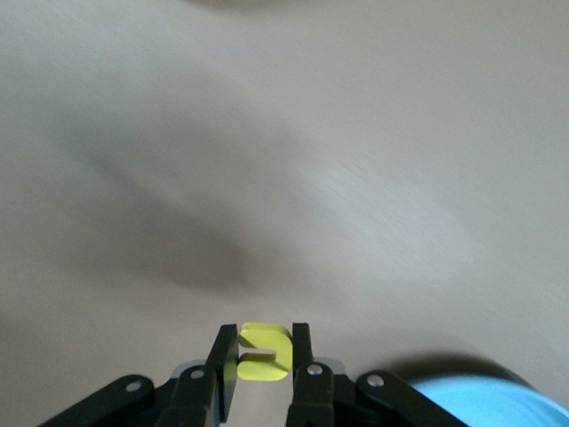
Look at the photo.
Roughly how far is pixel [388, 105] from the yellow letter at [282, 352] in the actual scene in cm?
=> 15.2cm
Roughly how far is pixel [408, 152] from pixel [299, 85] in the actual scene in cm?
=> 7.7cm
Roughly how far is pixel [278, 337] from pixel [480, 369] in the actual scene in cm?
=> 16.4cm
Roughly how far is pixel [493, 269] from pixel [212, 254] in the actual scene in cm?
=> 18.0cm
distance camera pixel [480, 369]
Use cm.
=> 23.1cm
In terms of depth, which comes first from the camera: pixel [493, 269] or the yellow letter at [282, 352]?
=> the yellow letter at [282, 352]
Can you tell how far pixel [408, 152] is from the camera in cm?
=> 21.4cm
